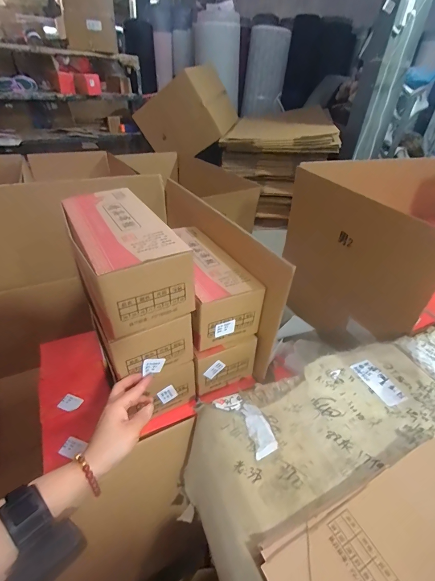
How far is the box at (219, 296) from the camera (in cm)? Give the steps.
Opposite edges: (189, 226), (211, 348)
Physical span ~ 26.1 cm
Span in the image = sqrt((211 - 189)**2 + (348 - 226)**2) = 124 px
Focal length ~ 300 px
Depth = focal length * physical span / span in the image = 300 * 26.1 / 124 = 63.1 cm
